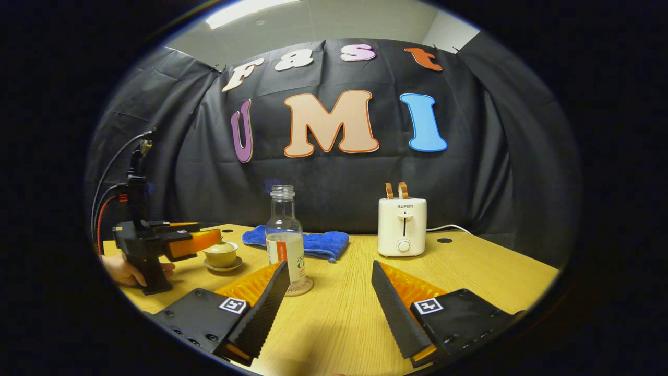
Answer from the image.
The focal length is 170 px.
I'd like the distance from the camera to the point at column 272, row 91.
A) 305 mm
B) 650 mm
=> B) 650 mm
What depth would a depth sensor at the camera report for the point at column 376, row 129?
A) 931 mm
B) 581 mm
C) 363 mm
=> B) 581 mm
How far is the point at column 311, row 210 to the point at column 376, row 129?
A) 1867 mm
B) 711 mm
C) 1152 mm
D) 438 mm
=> D) 438 mm
